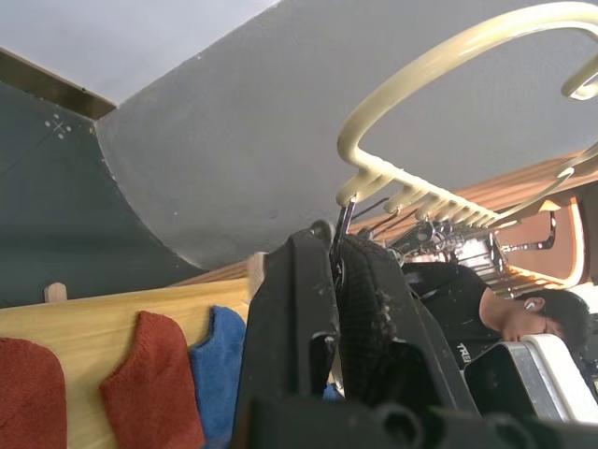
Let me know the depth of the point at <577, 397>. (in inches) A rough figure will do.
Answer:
5 inches
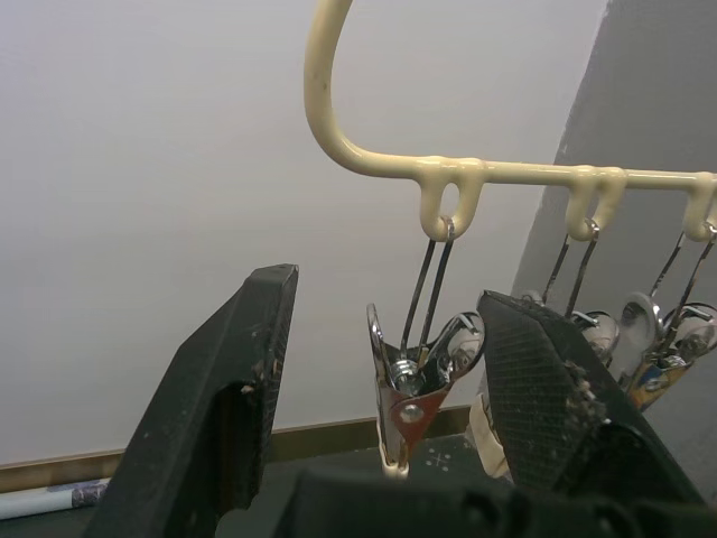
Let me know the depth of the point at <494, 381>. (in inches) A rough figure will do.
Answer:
4 inches
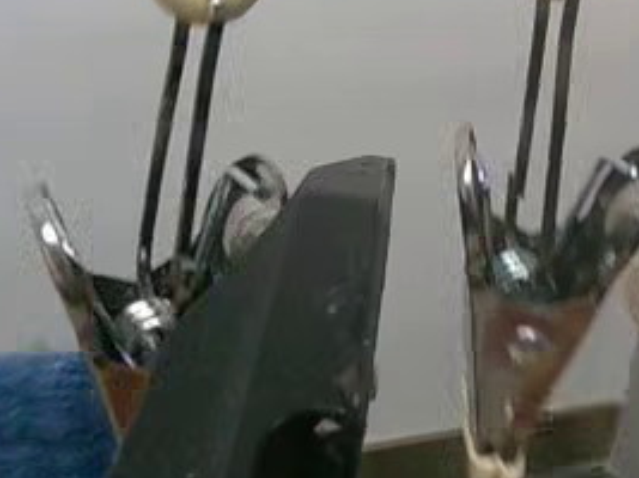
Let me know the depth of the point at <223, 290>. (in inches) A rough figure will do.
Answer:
3 inches
